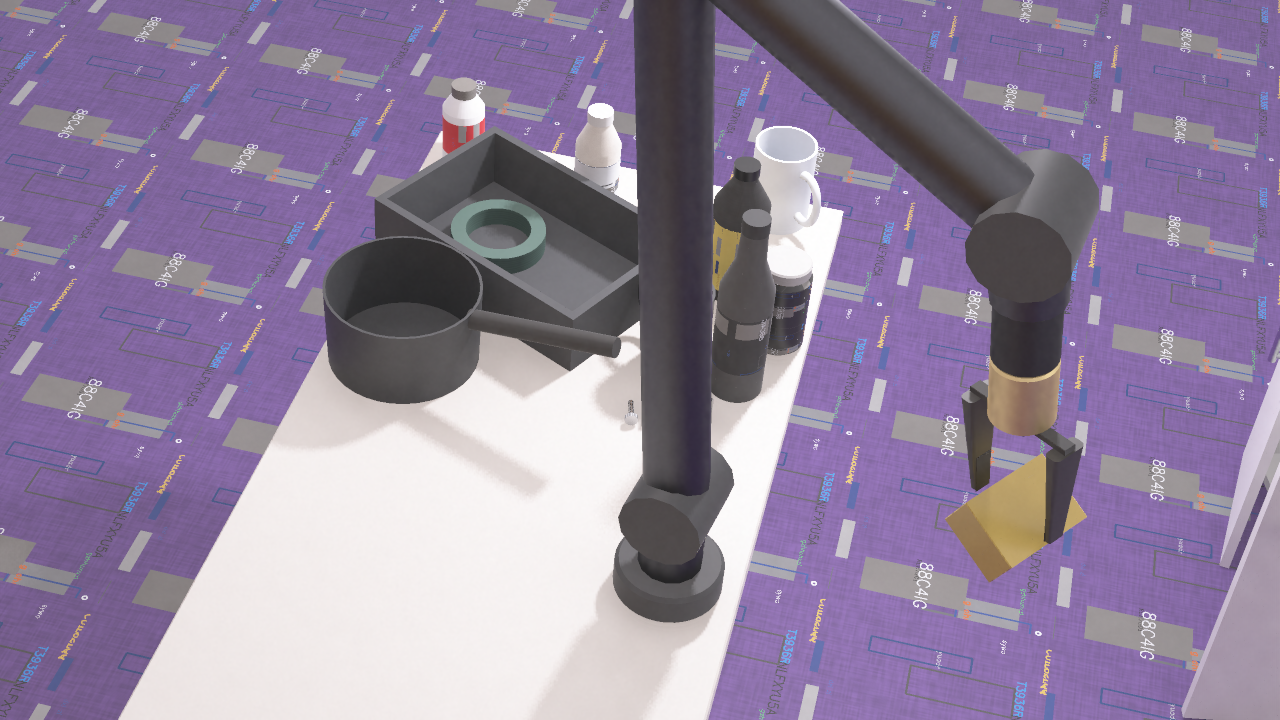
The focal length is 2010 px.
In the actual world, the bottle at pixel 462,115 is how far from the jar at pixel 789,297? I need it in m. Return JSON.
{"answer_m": 0.5}

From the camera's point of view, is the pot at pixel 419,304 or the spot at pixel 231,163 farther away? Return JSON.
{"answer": "spot at pixel 231,163"}

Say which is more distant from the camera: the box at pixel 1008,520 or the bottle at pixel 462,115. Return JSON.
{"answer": "bottle"}

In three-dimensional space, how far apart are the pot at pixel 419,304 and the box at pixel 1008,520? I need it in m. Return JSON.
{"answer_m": 0.8}

